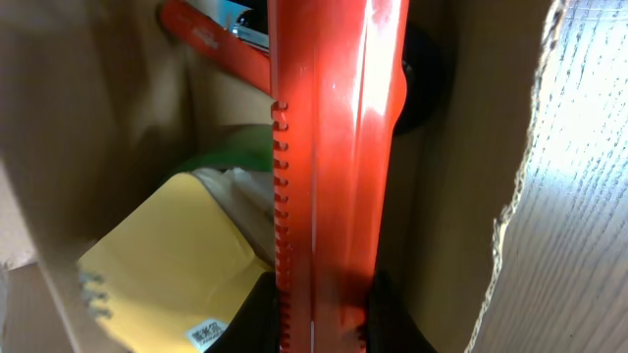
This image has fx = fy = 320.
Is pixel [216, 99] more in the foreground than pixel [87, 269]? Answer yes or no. No
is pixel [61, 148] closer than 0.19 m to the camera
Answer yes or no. Yes
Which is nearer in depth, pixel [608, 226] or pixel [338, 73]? The nearer one is pixel [338, 73].
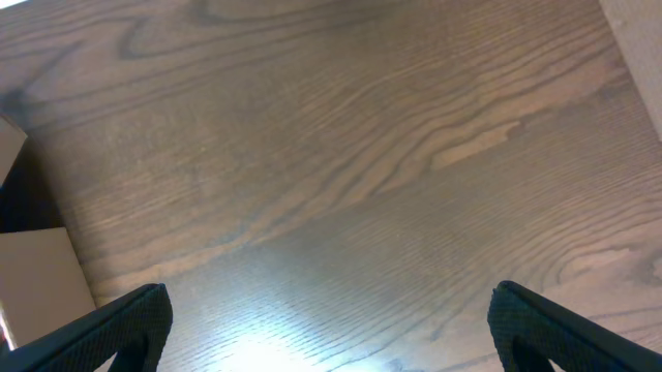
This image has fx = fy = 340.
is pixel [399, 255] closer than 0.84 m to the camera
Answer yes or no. Yes
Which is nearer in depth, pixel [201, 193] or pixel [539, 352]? The nearer one is pixel [539, 352].
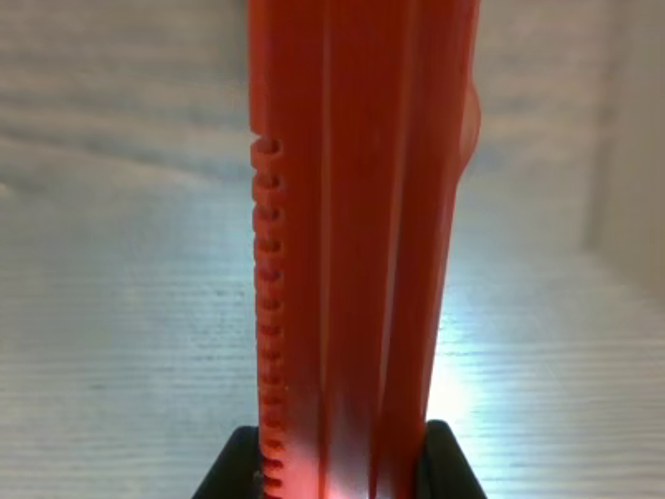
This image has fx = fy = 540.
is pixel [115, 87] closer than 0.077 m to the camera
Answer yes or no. No
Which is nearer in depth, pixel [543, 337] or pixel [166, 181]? The nearer one is pixel [166, 181].
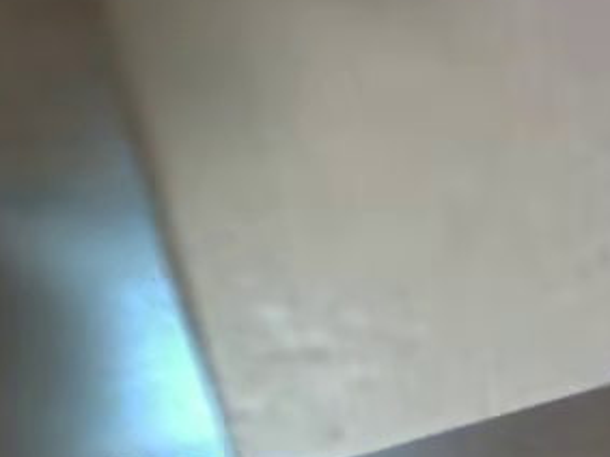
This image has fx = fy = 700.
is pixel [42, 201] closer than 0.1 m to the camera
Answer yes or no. No
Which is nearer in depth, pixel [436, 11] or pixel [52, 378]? The nearer one is pixel [436, 11].
